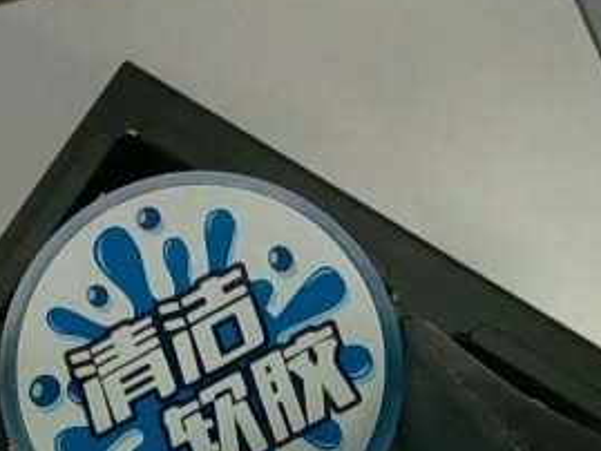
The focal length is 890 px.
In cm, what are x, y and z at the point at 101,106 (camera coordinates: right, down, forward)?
(-4.8, -2.9, 21.0)

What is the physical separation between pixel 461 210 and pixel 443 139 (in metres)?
0.03

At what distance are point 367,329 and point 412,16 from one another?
0.852ft

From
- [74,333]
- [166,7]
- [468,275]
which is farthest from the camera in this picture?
[166,7]

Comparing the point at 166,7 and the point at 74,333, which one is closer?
the point at 74,333

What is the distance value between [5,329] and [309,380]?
47 millimetres

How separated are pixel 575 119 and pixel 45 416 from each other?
294 mm

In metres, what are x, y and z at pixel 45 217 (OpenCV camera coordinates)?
(-0.059, -0.002, 0.202)

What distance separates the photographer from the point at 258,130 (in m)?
0.35

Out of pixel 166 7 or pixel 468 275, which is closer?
pixel 468 275

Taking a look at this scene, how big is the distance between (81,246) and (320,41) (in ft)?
0.81

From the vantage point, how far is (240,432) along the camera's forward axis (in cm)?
13.3

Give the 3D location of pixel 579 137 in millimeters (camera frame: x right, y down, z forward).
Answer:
(114, -36, 370)

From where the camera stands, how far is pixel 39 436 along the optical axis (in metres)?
0.13

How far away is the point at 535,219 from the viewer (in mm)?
359

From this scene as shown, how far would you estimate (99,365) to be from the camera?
0.433ft

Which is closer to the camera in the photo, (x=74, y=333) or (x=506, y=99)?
(x=74, y=333)

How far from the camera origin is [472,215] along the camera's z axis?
0.36 metres

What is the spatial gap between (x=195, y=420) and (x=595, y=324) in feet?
0.84

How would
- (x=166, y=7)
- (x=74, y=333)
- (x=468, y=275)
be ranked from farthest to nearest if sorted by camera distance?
(x=166, y=7) → (x=468, y=275) → (x=74, y=333)

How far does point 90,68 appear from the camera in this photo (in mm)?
348

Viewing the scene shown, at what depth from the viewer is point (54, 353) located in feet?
0.43

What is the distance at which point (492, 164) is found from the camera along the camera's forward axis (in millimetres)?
362
